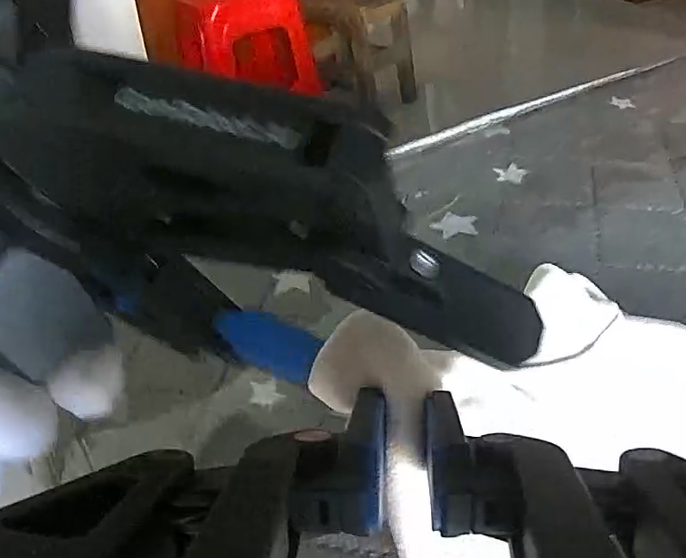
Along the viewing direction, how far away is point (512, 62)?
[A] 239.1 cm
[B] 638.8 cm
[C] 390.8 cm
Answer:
A
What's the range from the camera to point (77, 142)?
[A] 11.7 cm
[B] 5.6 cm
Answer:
A
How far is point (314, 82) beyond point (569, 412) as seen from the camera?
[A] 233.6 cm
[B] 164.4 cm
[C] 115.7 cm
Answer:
B
